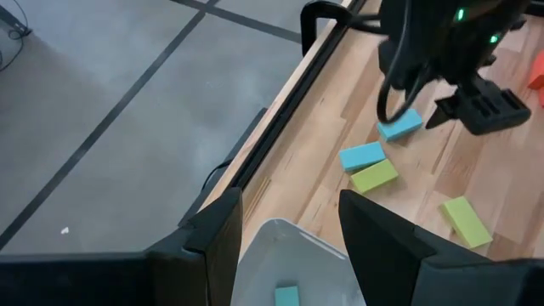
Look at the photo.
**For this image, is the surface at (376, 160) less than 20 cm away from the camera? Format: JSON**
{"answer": false}

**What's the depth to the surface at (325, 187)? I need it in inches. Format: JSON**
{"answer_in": 16.1}

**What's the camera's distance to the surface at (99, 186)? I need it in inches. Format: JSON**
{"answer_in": 58.7}

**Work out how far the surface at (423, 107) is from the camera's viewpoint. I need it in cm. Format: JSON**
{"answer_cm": 43.7}

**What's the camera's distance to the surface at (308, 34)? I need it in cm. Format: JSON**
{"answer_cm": 57.6}

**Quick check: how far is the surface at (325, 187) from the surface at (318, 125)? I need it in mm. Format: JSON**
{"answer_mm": 107}

